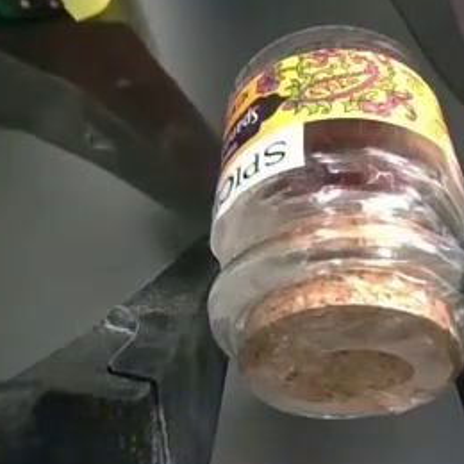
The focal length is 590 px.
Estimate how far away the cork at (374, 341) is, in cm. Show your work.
Physical size ≈ 2.7 cm
Edges: (245, 341), (457, 341)
Size in the image = 457 - 245 = 212 px
Depth = focal length · physical size / size in the image = 590 · 2.7 / 212 = 7.5 cm
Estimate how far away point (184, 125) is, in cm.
13.5
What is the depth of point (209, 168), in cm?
13.0
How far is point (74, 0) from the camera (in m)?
0.307
